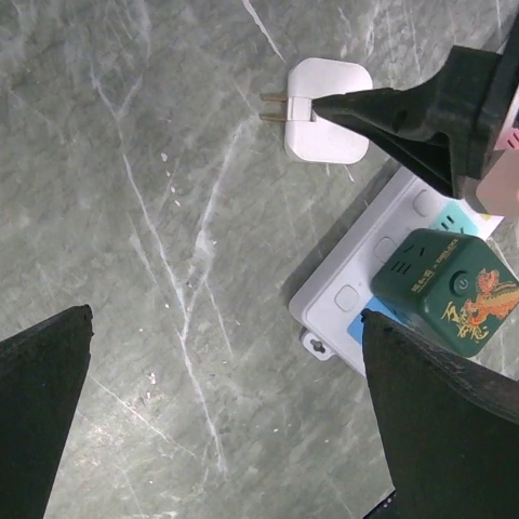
Q: Fill the blank with left or right so the sentence is correct for the camera view: 'The gripper is not to the ___ of the brown USB adapter at pixel (517, 188).'
A: right
Q: If the image were rotated 180 degrees in its own plane, which side of the brown USB adapter at pixel (517, 188) would the power strip at pixel (409, 208) be on, left or right?
A: right
